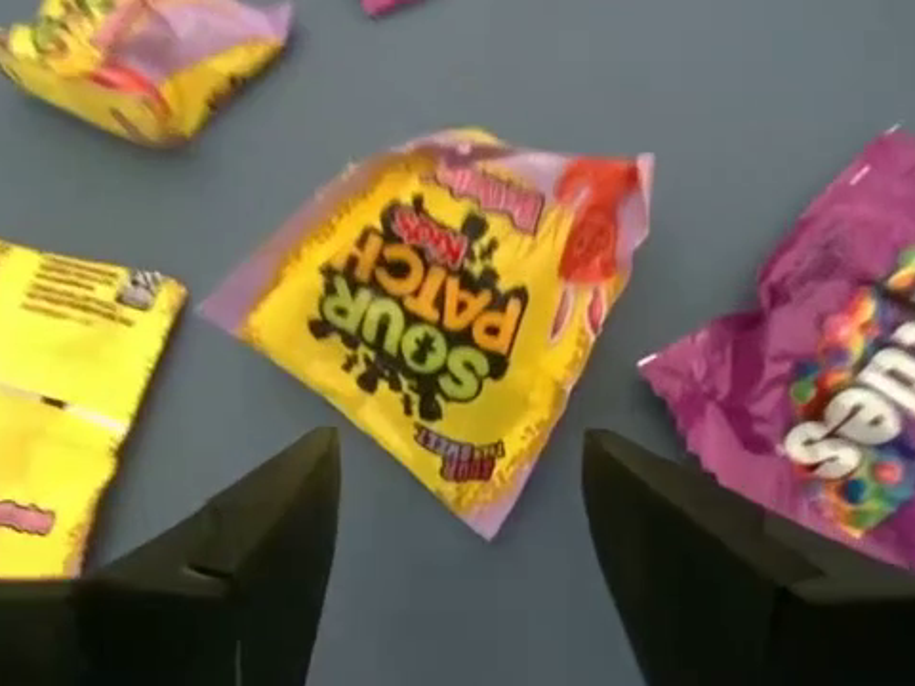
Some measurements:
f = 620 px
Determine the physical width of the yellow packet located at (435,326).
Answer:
Approximately 5.7 centimetres.
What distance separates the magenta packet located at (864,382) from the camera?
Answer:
It's 10.7 centimetres away.
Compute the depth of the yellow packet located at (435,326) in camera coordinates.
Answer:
I'd estimate 11.3 centimetres.
